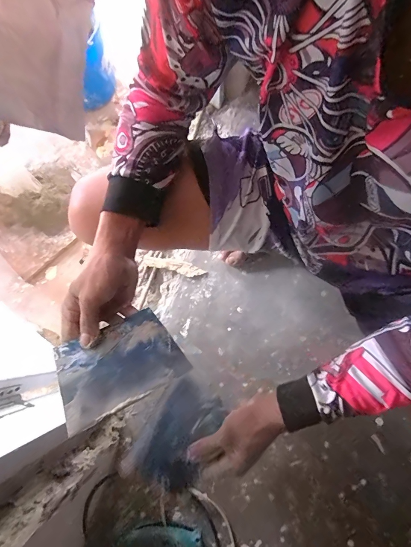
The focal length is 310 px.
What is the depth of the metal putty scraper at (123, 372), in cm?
36.8
